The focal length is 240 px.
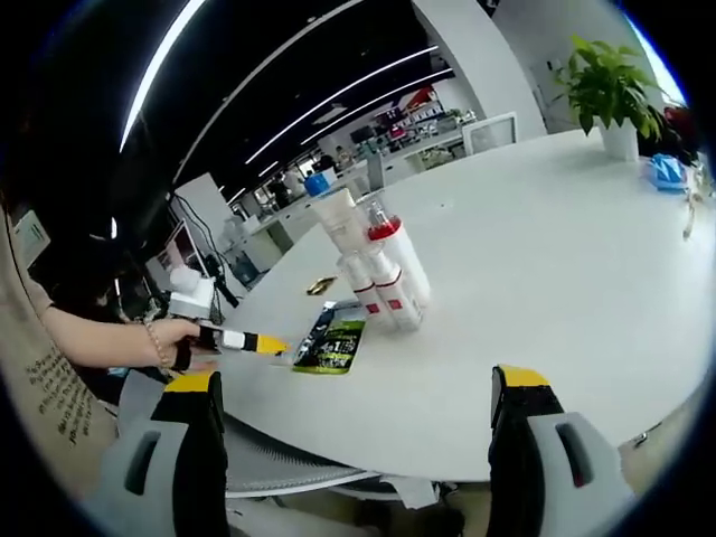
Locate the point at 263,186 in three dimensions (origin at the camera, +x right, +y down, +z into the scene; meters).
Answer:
(-2.226, -1.980, 5.138)

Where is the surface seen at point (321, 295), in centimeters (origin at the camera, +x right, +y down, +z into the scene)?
(-7.4, 6.0, 50.5)

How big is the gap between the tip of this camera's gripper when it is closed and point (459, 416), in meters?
0.117

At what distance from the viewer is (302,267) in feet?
2.405

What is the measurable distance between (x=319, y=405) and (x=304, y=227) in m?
3.035

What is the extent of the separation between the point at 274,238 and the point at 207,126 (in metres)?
2.272

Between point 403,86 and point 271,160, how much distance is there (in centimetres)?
365.0

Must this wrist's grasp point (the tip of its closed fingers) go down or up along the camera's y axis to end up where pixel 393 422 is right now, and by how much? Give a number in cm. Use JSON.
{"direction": "down", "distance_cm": 9.6}

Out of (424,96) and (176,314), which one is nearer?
(176,314)

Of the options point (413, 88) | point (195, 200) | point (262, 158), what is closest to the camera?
point (195, 200)

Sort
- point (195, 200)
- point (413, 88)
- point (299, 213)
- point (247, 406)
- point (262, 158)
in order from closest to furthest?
point (247, 406) → point (299, 213) → point (195, 200) → point (413, 88) → point (262, 158)

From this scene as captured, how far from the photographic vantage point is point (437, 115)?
4.238 m

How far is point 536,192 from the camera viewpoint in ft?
1.274

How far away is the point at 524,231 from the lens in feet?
1.053

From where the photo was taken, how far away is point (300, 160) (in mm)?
5222

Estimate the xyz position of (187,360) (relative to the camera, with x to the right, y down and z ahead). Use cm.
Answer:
(-24.2, 13.3, 25.5)

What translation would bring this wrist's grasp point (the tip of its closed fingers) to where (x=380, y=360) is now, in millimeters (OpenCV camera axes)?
(20, 58, 145)

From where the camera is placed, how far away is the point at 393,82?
4.124 metres

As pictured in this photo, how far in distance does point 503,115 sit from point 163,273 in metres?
5.767

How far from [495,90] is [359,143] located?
3825mm

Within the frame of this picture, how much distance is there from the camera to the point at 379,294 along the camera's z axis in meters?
0.271

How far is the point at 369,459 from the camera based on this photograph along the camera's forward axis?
16.6 centimetres

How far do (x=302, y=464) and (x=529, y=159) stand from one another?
93.4 cm

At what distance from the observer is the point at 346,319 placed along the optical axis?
377mm

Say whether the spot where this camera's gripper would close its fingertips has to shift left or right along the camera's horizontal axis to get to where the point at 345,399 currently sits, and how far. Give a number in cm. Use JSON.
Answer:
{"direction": "left", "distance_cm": 2.4}

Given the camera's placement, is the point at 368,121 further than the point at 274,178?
No

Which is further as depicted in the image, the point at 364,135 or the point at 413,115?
the point at 364,135
